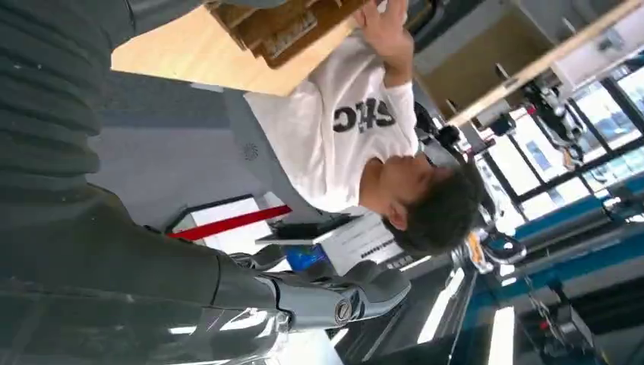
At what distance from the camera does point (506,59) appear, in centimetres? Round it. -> 243 cm
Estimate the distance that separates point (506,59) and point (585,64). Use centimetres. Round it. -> 50 cm
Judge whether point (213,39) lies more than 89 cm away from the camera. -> No
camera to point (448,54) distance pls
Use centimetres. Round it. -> 266 cm
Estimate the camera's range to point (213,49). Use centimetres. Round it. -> 48 cm
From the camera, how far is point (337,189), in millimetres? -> 726 mm
